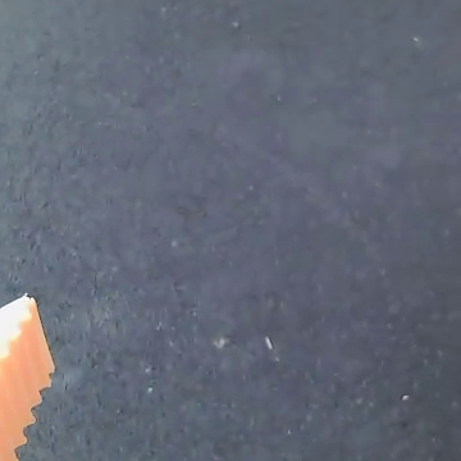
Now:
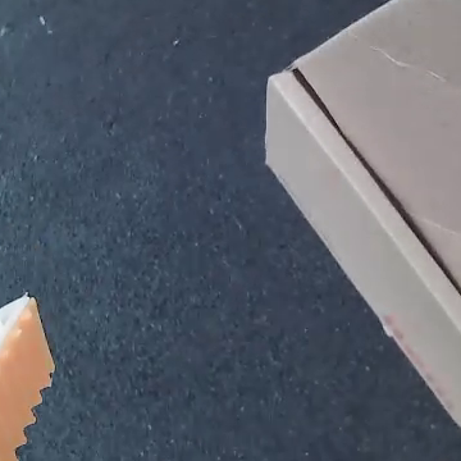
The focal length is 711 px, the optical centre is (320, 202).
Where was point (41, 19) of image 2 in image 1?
[266, 343]
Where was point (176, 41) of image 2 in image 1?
[405, 398]
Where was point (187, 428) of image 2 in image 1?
out of view
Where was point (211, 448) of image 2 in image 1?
out of view
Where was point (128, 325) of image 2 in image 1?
out of view
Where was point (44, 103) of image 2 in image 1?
[266, 437]
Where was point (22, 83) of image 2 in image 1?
[243, 410]
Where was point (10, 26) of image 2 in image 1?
[230, 340]
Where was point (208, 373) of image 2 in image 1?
out of view
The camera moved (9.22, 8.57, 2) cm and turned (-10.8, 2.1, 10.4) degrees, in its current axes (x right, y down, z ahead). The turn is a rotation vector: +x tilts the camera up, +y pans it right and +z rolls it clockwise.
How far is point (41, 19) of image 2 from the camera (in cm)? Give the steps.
Same point in image 1: (266, 343)
Lens distortion: too large to triangulate
Depth ≈ 27.2 cm
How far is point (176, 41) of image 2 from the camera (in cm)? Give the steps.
Same point in image 1: (405, 398)
Lens distortion: too large to triangulate
Depth ≈ 27.5 cm
